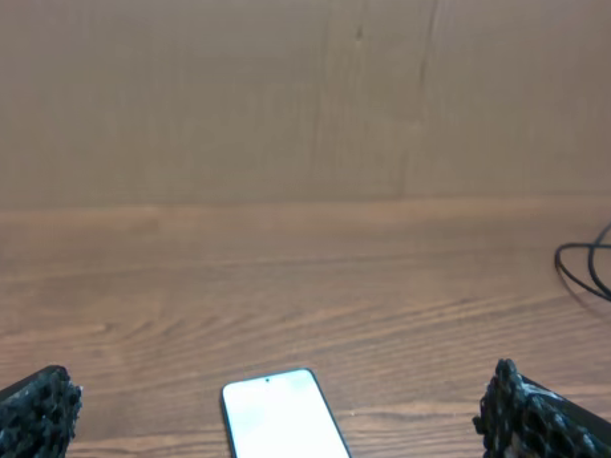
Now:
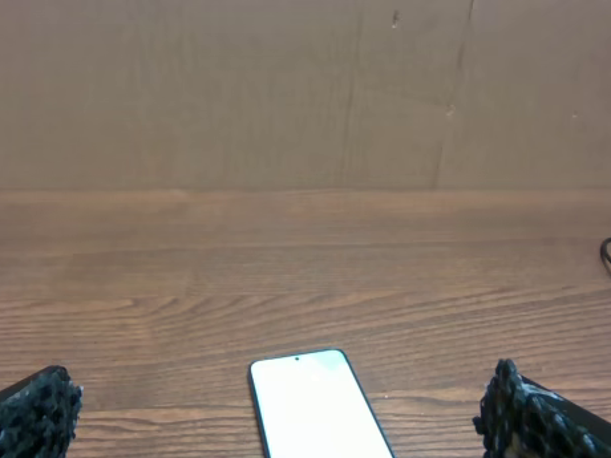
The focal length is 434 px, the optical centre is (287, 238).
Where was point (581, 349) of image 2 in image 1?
[533, 358]
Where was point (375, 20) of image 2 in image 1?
[339, 38]
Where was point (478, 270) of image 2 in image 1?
[441, 281]
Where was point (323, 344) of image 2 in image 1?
[293, 363]
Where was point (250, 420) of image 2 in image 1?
[222, 444]
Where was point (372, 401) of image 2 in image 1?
[339, 419]
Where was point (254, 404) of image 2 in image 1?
[226, 427]
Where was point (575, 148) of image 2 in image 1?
[533, 156]
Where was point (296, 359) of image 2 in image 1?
[267, 380]
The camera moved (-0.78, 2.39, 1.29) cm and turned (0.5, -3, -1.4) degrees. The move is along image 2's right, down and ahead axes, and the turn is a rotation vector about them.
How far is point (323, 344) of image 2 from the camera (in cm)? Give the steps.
In image 1: (293, 363)
Lens distortion: small
Corrected for the turn = (293, 363) rotated by (-0.5, 3, 1.4) degrees = (313, 368)
Parallax in y = 368 - 344 = 24 px
Pixels from centre = 368 - 238 = 130 px
Depth = (focal length × move down - pixels from centre × move ahead) / parallax = (434 × 2.39 - 130 × 1.29) / 24 = (1037.26 - 167.7) / 24 = 869.56 / 24 = 36.2 cm
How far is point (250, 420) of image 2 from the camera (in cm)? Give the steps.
In image 1: (222, 444)
Lens distortion: small
Corrected for the turn = (222, 444) rotated by (-0.5, 3, 1.4) degrees = (240, 446)
Parallax in y = 446 - 420 = 26 px
Pixels from centre = 446 - 238 = 208 px
Depth = (focal length × move down - pixels from centre × move ahead) / parallax = (434 × 2.39 - 208 × 1.29) / 26 = (1037.26 - 268.32) / 26 = 768.94 / 26 = 29.6 cm
